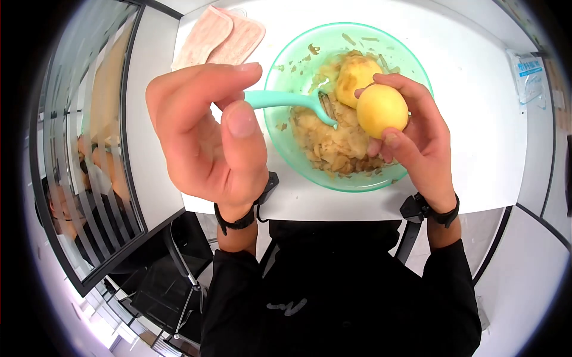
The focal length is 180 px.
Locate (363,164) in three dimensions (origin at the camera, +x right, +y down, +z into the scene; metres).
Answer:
(0.090, -0.017, 0.249)

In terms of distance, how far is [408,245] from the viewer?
0.42 m

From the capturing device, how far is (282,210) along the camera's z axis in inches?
13.46

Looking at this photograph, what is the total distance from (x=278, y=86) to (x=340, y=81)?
0.08 m

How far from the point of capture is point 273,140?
22.7 cm

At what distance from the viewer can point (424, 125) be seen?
0.15 m

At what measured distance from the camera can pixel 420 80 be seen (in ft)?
0.61

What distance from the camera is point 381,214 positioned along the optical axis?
32.3cm

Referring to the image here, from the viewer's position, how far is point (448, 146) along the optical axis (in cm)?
14.0

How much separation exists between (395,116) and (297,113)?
173mm

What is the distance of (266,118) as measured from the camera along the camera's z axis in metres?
0.22

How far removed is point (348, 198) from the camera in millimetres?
317

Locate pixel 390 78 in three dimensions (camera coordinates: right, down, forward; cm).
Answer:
(7.8, -8.6, 12.9)

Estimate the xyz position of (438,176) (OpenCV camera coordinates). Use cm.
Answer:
(13.9, -0.1, 14.6)

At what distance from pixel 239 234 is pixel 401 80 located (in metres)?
0.32
